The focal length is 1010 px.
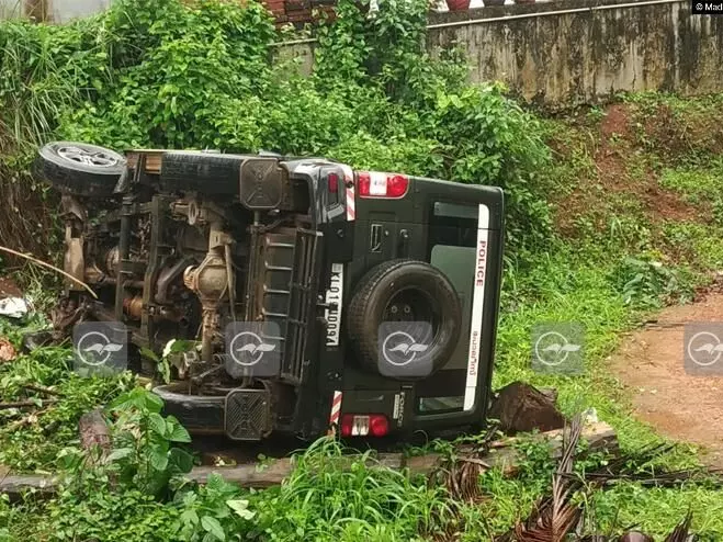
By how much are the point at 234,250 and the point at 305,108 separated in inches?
180

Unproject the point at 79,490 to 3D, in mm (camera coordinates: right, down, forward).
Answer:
(-1233, 963, 4404)

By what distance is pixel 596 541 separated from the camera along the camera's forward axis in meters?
4.08

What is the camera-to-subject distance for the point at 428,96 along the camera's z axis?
10395 mm

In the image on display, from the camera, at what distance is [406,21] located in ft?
35.4

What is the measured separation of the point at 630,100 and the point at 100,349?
8519mm

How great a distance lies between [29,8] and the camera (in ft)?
33.5

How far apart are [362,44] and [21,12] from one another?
3494 mm

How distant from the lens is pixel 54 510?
4.28 meters

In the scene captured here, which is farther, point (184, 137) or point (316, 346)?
point (184, 137)

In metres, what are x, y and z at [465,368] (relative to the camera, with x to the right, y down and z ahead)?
(0.55, 0.51, 5.38)

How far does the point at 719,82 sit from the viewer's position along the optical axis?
1323 cm

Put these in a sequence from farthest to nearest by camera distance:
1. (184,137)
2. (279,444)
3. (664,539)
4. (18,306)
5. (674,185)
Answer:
(674,185), (184,137), (18,306), (279,444), (664,539)

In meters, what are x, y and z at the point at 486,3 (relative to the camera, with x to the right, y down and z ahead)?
(1.45, -3.10, 11.85)

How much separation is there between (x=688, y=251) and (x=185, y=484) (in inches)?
298

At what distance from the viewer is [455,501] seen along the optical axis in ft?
15.4

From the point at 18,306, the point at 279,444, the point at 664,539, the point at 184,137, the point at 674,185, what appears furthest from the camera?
the point at 674,185

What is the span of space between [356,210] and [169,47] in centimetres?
488

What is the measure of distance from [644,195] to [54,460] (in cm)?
827

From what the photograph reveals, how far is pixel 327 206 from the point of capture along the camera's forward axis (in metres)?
4.77

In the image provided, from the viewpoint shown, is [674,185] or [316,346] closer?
[316,346]

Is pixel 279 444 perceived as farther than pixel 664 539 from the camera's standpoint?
Yes

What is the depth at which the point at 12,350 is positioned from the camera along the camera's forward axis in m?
6.71
